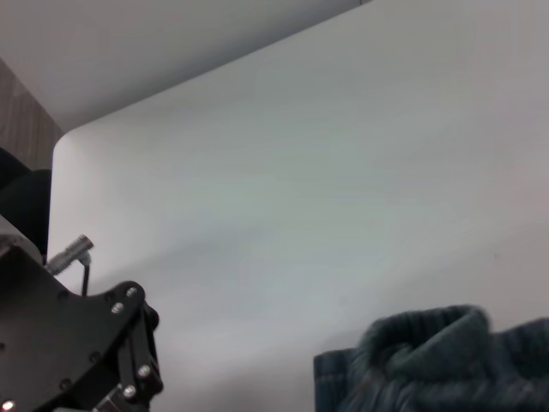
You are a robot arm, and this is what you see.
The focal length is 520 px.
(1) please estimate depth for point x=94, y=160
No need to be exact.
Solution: 57 cm
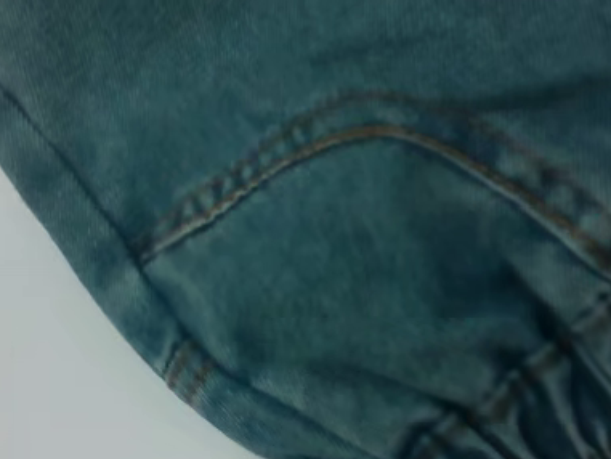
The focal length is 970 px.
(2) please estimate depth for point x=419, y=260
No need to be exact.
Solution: 23 cm
